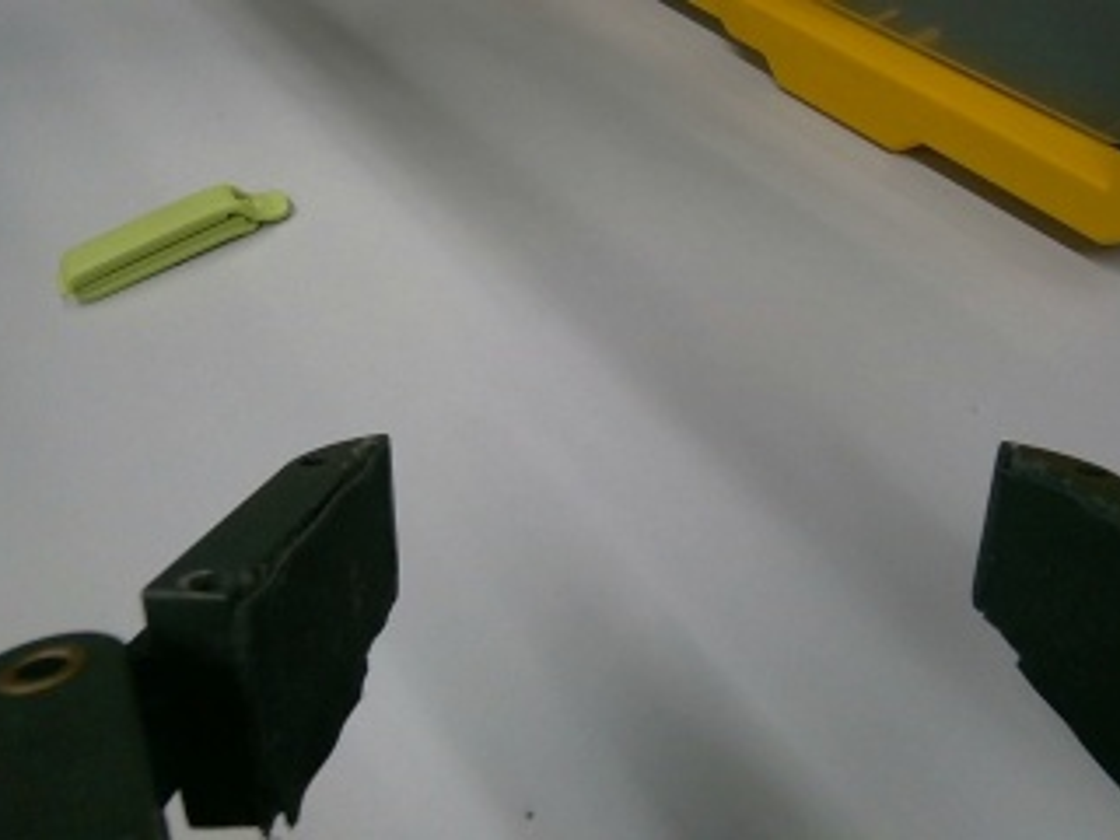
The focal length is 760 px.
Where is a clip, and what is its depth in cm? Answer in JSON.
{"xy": [169, 243], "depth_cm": 22.3}
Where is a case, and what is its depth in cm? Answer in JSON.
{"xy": [992, 120], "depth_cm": 20.9}
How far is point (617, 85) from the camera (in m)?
0.27
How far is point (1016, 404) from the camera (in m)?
0.18
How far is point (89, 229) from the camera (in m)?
0.24
